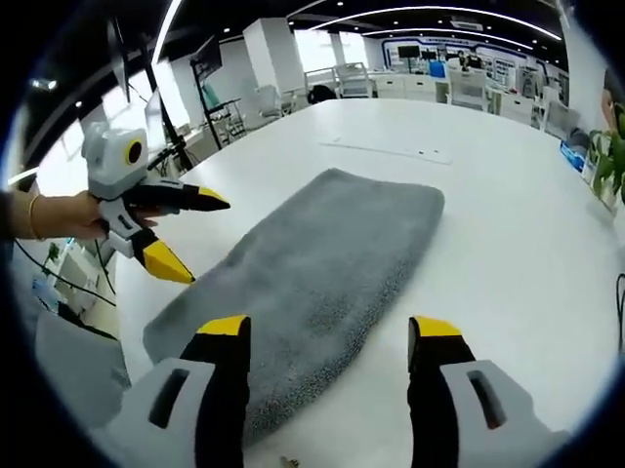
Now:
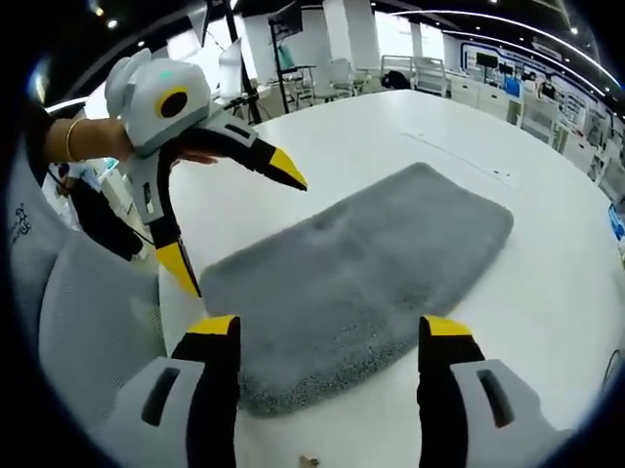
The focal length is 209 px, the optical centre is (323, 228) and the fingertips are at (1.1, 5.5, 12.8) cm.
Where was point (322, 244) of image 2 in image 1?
[233, 280]
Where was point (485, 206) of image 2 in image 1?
[406, 191]
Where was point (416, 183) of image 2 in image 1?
[326, 191]
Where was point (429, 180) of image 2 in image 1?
[340, 184]
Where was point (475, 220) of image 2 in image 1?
[395, 209]
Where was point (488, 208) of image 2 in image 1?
[410, 192]
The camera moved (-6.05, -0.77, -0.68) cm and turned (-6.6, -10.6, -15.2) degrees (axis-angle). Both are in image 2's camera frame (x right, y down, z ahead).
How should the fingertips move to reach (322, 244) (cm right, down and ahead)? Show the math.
In image 1: (233, 280)
Lens distortion: too large to triangulate
Depth by eye ≈ 21.9 cm
Right of the camera = (x - centre x) × depth / focal length = (322 - 323) × 21.9 / 209 = -0.1 cm
Down from the camera = (y - centre y) × depth / focal length = (244 - 228) × 21.9 / 209 = 1.7 cm
Offset = (right, down, depth) - fingertips = (-0.1, 1.7, 21.9) - (1.1, 5.5, 12.8) = (-1.2, -3.8, 9.1) cm
Between the fingers? no
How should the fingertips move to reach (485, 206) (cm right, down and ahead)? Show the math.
In image 1: (406, 191)
Lens distortion: too large to triangulate
Depth by eye ≈ 20.8 cm
Right of the camera ≈ 21.1 cm
Down from the camera ≈ -2.9 cm
Offset = (right, down, depth) - fingertips = (21.1, -2.9, 20.8) - (1.1, 5.5, 12.8) = (20.0, -8.4, 8.0) cm
Between the fingers? no
